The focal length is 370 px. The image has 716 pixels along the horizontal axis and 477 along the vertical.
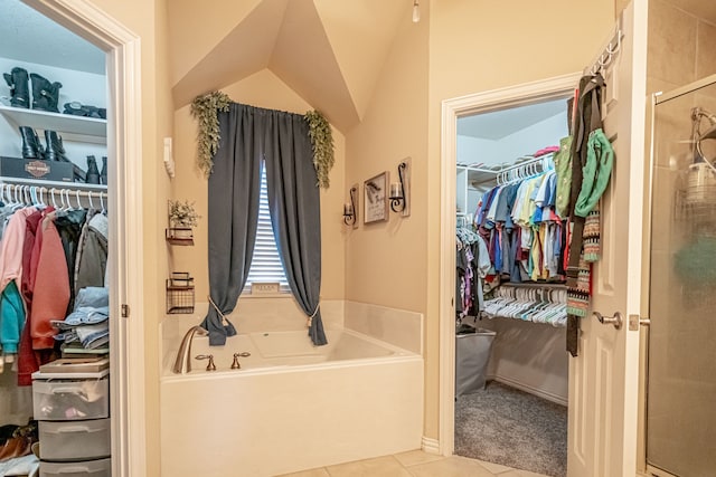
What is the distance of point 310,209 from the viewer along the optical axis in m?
3.31

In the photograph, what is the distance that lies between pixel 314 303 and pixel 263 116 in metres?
1.67

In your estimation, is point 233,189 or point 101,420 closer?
point 101,420

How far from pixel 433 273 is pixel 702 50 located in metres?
1.88

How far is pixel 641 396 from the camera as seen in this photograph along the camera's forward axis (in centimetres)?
191

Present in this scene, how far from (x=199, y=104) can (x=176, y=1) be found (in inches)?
33.1

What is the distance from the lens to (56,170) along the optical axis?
2344 millimetres

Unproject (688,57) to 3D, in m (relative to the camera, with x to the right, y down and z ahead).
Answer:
(1.77, -0.97, 2.00)

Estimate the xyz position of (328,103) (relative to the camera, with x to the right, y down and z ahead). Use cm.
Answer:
(-26, -117, 321)

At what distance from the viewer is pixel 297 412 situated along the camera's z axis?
2020mm

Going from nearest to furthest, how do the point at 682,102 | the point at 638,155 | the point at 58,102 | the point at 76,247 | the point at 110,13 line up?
the point at 638,155, the point at 110,13, the point at 682,102, the point at 76,247, the point at 58,102

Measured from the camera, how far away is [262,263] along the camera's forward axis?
3252 millimetres

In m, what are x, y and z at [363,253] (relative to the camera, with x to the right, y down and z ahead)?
(0.04, 0.12, 3.12)

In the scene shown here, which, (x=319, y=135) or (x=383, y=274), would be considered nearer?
(x=383, y=274)

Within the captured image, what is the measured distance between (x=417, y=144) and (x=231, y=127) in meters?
1.61

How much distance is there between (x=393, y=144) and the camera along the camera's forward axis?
267cm

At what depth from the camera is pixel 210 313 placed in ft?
9.70

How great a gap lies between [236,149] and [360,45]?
4.19 ft

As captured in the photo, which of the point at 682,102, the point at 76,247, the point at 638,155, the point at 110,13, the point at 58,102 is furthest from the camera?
the point at 58,102

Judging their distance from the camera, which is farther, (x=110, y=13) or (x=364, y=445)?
(x=364, y=445)

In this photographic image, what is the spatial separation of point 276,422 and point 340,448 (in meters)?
0.41

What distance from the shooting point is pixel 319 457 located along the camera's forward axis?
80.7 inches

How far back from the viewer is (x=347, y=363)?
2.16 meters
